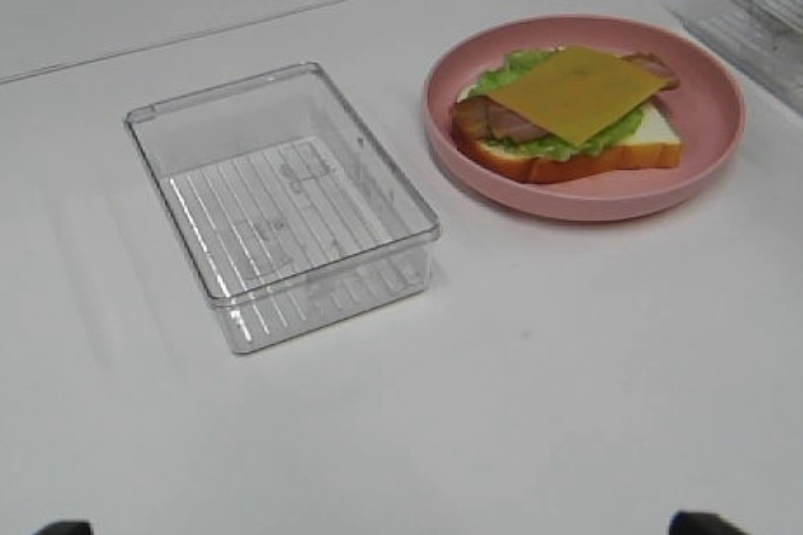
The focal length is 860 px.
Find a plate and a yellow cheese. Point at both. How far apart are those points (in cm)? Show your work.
Plate: pixel (704, 110), depth ≈ 58.2 cm
Yellow cheese: pixel (581, 89), depth ≈ 56.6 cm
Difference in the image plane ≈ 8.7 cm
Depth difference = 58.2 - 56.6 = 1.6 cm
Straight-line distance = √(difference in the image plane² + depth difference²) = √(8.7² + 1.6²) = 8.8 cm
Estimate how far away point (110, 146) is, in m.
0.603
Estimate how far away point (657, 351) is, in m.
0.467
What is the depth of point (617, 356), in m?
0.466
